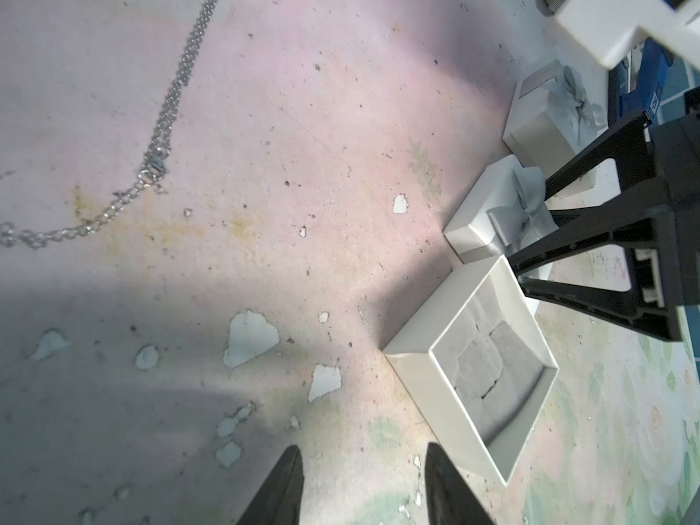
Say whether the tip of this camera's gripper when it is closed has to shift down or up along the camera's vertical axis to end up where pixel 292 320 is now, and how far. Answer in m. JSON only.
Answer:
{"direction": "up", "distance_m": 0.034}

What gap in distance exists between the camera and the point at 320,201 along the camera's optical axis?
0.133 m

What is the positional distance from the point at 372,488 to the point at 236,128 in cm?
14.9

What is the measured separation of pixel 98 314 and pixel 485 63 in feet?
0.887

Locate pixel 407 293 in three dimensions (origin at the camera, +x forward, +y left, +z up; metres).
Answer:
(0.149, -0.029, -0.015)

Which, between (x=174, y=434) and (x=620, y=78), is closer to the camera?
(x=174, y=434)

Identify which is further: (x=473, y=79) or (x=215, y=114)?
(x=473, y=79)

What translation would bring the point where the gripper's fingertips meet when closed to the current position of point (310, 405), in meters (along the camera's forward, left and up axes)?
(0.023, 0.020, 0.003)

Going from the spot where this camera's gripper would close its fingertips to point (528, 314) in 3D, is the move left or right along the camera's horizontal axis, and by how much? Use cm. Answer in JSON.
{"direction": "right", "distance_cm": 8.8}

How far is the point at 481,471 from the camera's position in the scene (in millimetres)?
127

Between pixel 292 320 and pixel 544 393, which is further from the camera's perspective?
pixel 544 393

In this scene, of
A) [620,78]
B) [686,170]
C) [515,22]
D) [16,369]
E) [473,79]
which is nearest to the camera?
[16,369]

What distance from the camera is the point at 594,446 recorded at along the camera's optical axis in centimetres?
22.3

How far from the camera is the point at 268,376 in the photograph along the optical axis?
109 mm

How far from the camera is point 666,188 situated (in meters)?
0.107

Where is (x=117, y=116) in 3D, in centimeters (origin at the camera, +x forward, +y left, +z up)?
(10.2, 7.5, 4.4)

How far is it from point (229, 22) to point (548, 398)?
0.274 metres

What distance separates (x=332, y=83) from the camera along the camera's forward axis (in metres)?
0.147

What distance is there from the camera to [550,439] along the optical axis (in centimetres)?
19.3

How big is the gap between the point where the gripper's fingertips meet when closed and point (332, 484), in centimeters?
3.6

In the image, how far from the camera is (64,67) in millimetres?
97

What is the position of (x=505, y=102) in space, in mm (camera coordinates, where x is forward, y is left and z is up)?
(233, -122, 117)

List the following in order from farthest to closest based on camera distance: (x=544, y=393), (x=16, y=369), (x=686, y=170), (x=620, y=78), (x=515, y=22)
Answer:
(x=620, y=78) > (x=515, y=22) > (x=544, y=393) > (x=686, y=170) > (x=16, y=369)

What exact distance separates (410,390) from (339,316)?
0.049 metres

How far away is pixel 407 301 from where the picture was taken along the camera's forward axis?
148 mm

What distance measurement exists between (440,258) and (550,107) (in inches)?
5.11

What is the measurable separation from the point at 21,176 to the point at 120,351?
5.2cm
